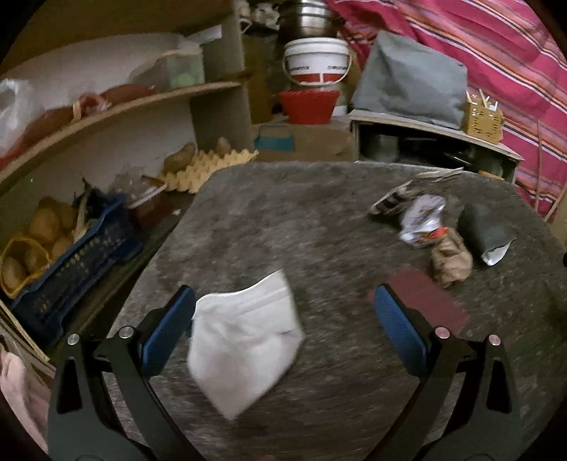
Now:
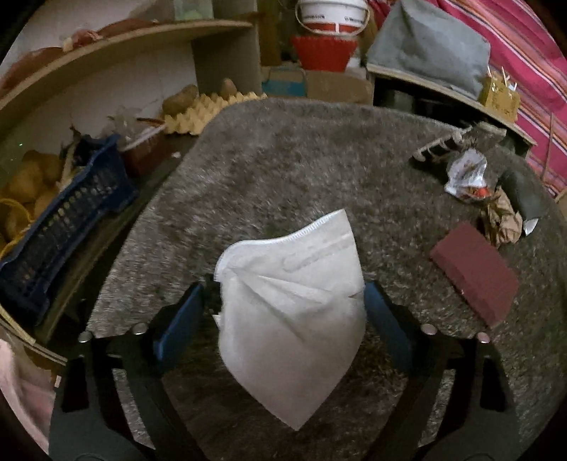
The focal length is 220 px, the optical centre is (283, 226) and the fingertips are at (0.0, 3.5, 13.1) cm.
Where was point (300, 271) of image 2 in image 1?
[246, 315]
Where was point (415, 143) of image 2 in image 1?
[379, 195]
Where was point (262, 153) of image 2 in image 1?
[237, 221]
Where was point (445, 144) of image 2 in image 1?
[393, 197]
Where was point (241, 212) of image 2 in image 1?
[217, 271]
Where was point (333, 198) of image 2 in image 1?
[289, 258]
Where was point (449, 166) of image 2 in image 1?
[402, 216]
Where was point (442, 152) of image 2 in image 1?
[392, 205]
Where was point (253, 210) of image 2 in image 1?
[227, 269]
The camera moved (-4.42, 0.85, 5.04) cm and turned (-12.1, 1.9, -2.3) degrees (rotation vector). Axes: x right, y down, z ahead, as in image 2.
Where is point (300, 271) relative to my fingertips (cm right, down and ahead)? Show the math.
In image 1: (246, 315)
Lens distortion: small
With the camera's turn undone = (246, 315) rotated by (12.1, -1.9, 2.3) degrees = (238, 263)
Parallax in x = 238 - 300 = -62 px
Pixels from centre = 238 - 283 = -45 px
Depth = (focal length × move right - pixels from centre × move ahead) / parallax = (220 × (-4.42) - (-45) × 5.04) / (-62) = (-972.4 - (-226.8)) / (-62) = -745.6 / (-62) = 12.0 cm
Right of the camera = (x - centre x) × depth / focal length = (300 - 283) × 12.0 / 220 = 0.9 cm
Down from the camera = (y - centre y) × depth / focal length = (271 - 226) × 12.0 / 220 = 2.5 cm
Offset = (right, down, depth) - fingertips = (0.9, 2.5, 12.0) - (0.0, 3.5, 13.1) = (0.9, -1.0, -1.1) cm
Would the fingertips close on that exact spot? maybe
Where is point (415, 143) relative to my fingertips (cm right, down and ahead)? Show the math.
In image 1: (379, 195)
Lens distortion: too large to triangulate
Depth by eye ≈ 25.2 cm
Right of the camera ≈ 18.7 cm
Down from the camera ≈ -11.7 cm
Offset = (right, down, depth) - fingertips = (18.7, -11.7, 25.2) - (0.0, 3.5, 13.1) = (18.7, -15.2, 12.1) cm
Would the fingertips close on that exact spot? no
